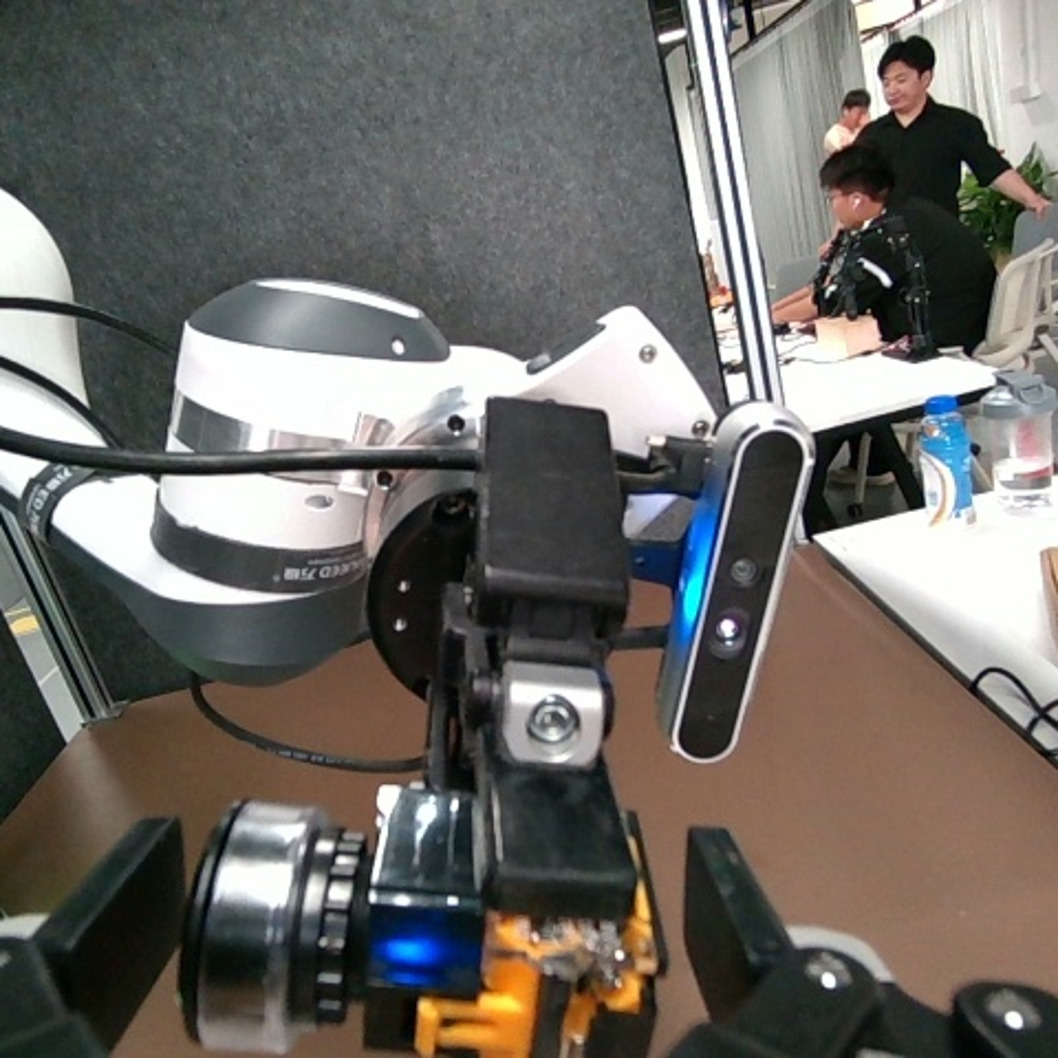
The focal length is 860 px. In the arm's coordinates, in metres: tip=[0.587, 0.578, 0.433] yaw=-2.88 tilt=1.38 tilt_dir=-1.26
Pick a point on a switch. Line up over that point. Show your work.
Switch: at (450, 937)
Going straight down, the gripper lands at: (454, 874)
Gap right in the picture ≈ -0.003 m
Gap up in the picture ≈ -0.008 m
Picture right, in the arm's axes = (cos(yaw), sin(yaw)) = (cos(-2.88), sin(-2.88)) = (-0.966, -0.259)
Picture up, in the arm's axes = (-sin(yaw), cos(yaw)) = (0.259, -0.966)
Move = gap right · picture right + gap up · picture up = -0.003 · (-0.966, -0.259) + (-0.008) · (0.259, -0.966) = (0.001, 0.009) m
Target = tip + move = (0.587, 0.578) + (0.001, 0.009) = (0.588, 0.587) m
Distance to move = √(0.001² + 0.009²) = 0.009 m
Already lined up (within 0.02 m)? 0.009 < 0.02, so yes
